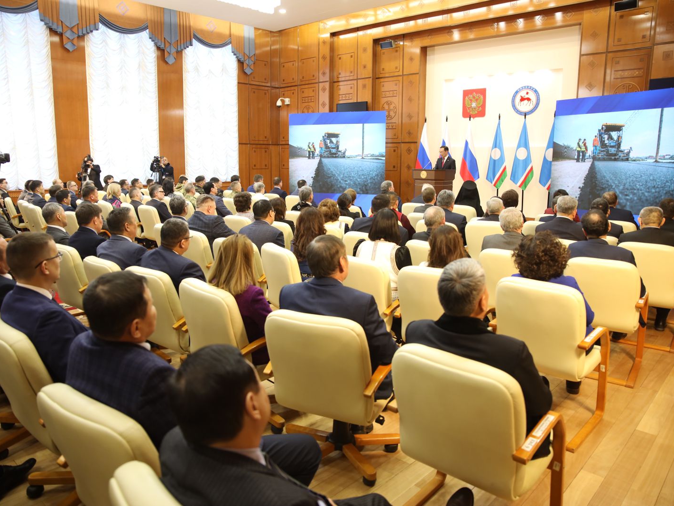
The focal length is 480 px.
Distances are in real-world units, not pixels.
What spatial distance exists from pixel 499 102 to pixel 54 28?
10.2m

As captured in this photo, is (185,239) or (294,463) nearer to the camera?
(294,463)

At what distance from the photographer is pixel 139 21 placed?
1214 centimetres

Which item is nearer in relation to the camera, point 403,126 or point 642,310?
point 642,310

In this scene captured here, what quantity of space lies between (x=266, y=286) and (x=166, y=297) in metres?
1.62

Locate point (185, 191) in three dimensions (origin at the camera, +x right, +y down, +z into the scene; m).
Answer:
(-2.60, -1.05, 8.24)

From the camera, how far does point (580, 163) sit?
883 cm

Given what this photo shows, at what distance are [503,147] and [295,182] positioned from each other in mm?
5671

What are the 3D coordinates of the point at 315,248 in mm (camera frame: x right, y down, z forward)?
(-113, -21, 2485)

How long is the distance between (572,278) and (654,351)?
203 centimetres

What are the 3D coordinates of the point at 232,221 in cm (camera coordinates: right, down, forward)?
(-127, -38, 584)

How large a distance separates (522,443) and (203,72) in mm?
13827

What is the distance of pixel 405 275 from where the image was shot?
313 centimetres

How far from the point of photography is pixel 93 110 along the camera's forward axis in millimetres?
11714

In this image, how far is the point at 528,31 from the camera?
10.1m

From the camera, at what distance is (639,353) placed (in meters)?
3.74

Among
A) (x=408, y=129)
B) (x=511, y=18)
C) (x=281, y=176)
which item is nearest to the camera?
(x=511, y=18)

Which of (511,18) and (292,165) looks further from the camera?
(292,165)

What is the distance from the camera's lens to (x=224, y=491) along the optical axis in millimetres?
1044

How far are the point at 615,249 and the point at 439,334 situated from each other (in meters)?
2.36

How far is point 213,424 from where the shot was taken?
110cm

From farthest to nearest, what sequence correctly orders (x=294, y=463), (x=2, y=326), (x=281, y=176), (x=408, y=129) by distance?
(x=281, y=176)
(x=408, y=129)
(x=2, y=326)
(x=294, y=463)

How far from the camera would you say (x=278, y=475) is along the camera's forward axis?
1.17 meters
